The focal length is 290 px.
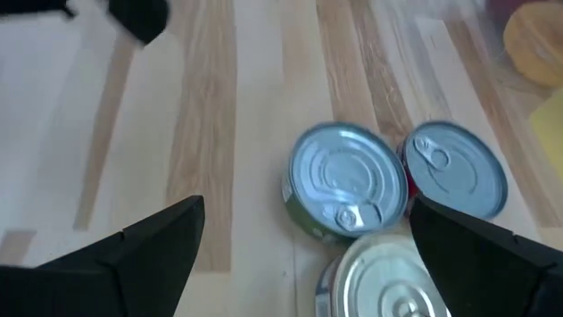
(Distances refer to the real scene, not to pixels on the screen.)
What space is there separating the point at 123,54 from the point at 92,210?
13.9 cm

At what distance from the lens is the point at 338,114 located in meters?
0.267

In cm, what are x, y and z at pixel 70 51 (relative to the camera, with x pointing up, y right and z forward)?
(9.0, -17.7, 24.1)

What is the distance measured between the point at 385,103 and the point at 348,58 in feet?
0.207

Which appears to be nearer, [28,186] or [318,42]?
[28,186]

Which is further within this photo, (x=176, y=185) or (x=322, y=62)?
(x=322, y=62)

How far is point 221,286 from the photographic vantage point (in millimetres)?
183

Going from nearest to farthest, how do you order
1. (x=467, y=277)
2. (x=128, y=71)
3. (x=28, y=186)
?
(x=467, y=277) < (x=28, y=186) < (x=128, y=71)

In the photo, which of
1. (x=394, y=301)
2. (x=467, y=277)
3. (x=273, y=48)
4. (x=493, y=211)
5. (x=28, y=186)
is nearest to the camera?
(x=467, y=277)

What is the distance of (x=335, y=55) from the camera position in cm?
30.3

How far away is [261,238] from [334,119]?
126 millimetres

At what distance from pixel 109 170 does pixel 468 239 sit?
212 millimetres

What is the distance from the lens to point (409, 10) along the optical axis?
37.2cm

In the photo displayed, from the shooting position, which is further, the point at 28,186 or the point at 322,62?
the point at 322,62

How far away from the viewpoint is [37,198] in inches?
7.27

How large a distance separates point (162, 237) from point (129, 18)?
0.082 m

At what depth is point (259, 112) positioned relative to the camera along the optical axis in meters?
0.250

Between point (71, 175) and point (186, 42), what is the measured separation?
152mm

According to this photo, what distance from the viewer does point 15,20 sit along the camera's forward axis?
244 millimetres

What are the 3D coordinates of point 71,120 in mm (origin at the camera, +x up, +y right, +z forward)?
(28, -155, 213)

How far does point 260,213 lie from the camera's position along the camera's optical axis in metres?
0.210

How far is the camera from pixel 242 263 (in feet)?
0.628

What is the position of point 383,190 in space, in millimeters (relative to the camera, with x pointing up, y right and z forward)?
(-22, 71, 203)
